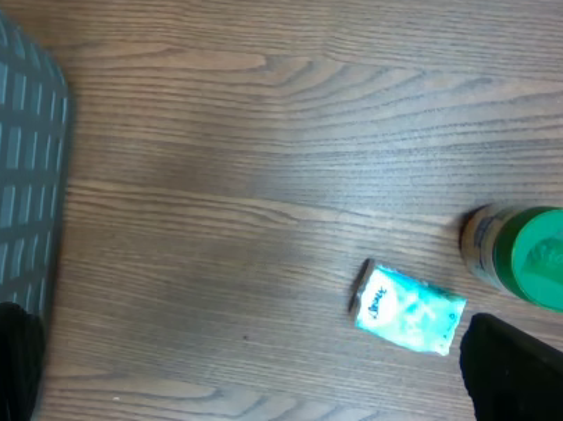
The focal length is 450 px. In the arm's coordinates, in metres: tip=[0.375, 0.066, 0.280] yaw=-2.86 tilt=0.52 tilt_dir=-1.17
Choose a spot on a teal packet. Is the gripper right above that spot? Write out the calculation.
Teal packet: pixel (405, 310)
Going straight down, the gripper lands at: (269, 231)
Offset right in the image: about 0.104 m
Offset up in the image: about -0.056 m
Image right, in the arm's axes = (cos(yaw), sin(yaw)) = (cos(-2.86), sin(-2.86)) = (-0.961, -0.278)
Image up, in the arm's axes = (-sin(yaw), cos(yaw)) = (0.278, -0.961)
Move = offset right * image right + offset up * image up = 0.104 * (-0.961, -0.278) + (-0.056) * (0.278, -0.961) = (-0.116, 0.025) m
Target = tip + move = (0.375, 0.066) + (-0.116, 0.025) = (0.259, 0.091) m
Length of the move = sqrt((-0.116)^2 + 0.025^2) = 0.119 m
Lined up (within 0.02 m)? 0.119 >= 0.02, so no
